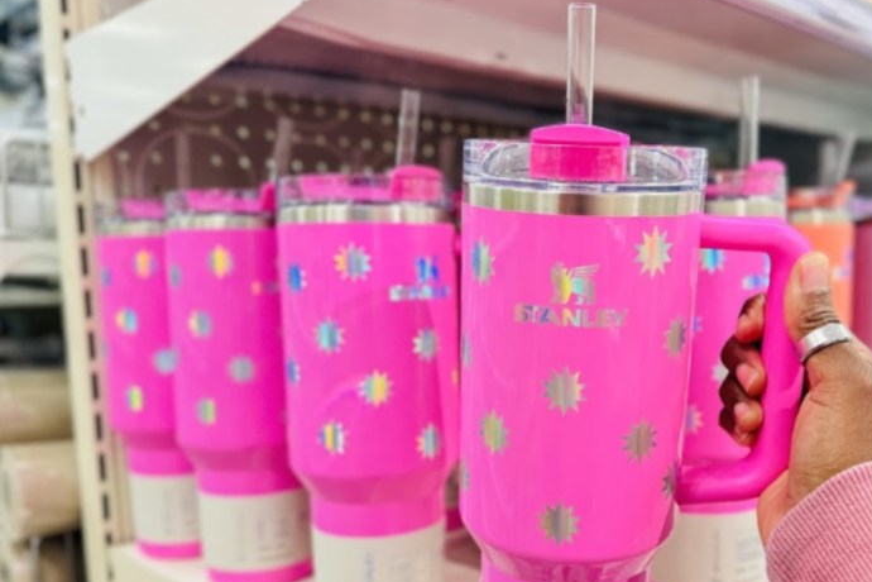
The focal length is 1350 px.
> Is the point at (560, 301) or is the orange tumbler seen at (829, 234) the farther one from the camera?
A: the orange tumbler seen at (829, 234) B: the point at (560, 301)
A
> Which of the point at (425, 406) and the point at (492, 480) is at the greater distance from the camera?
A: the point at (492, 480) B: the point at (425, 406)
B
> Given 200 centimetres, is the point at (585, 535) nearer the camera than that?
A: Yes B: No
A
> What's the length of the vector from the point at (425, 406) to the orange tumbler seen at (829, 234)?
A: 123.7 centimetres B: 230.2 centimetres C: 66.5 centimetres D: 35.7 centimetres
D
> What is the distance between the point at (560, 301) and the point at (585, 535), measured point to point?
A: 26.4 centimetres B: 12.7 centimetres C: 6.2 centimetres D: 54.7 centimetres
B
